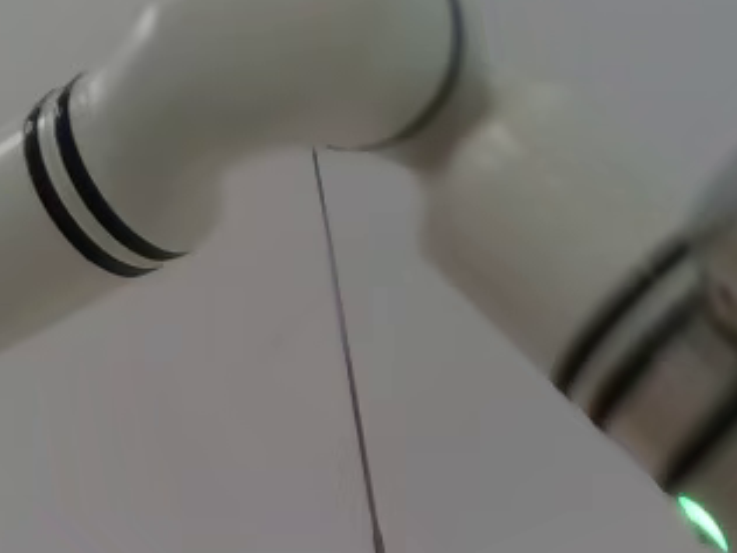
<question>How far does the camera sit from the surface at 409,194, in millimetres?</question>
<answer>about 841 millimetres</answer>
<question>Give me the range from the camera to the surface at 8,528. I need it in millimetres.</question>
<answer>about 811 millimetres</answer>
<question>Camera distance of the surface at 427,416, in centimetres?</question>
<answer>about 83.8 centimetres</answer>
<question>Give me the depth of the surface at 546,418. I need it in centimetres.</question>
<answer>about 84.4 centimetres</answer>
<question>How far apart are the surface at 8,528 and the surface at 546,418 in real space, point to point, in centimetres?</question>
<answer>about 32.3 centimetres</answer>
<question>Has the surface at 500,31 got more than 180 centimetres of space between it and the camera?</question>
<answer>nope</answer>
